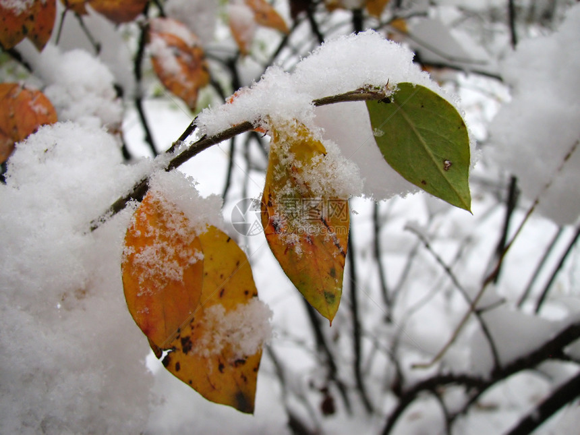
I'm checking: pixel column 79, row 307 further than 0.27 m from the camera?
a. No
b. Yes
a
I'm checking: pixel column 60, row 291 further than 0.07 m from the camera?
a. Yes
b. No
a
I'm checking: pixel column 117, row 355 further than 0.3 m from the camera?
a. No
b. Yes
a
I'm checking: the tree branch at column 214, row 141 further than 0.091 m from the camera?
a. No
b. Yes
b
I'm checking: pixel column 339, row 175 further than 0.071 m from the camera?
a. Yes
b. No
a
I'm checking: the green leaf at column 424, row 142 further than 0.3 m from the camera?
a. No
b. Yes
a
